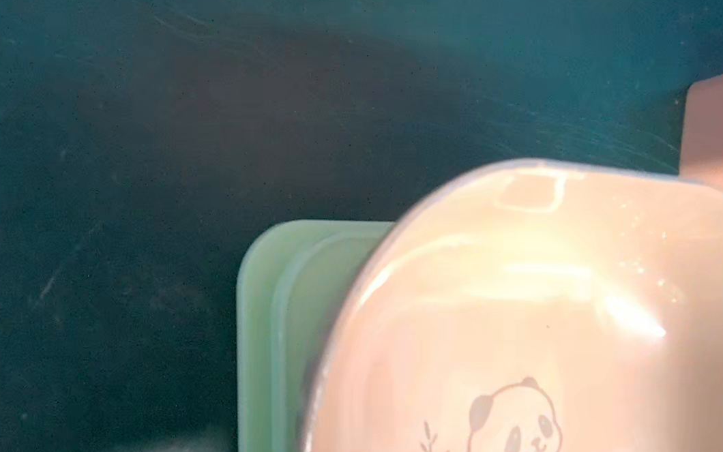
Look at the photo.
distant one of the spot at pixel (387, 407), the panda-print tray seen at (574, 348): panda-print tray seen at (574, 348)
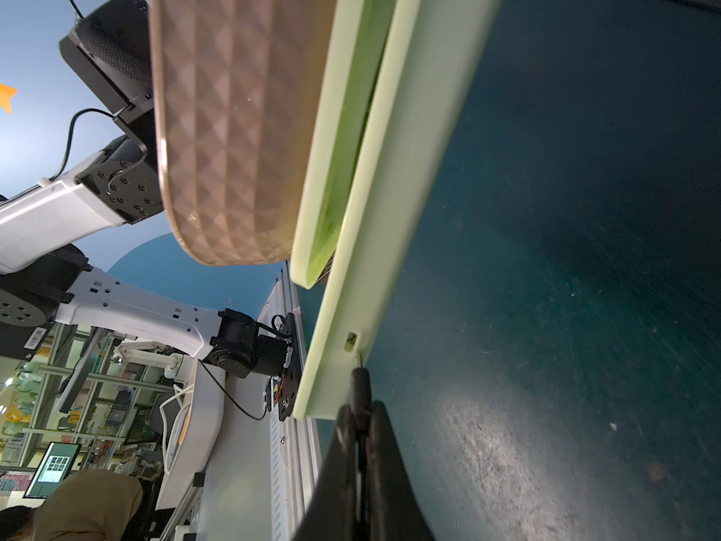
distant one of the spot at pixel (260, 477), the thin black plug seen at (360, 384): spot at pixel (260, 477)
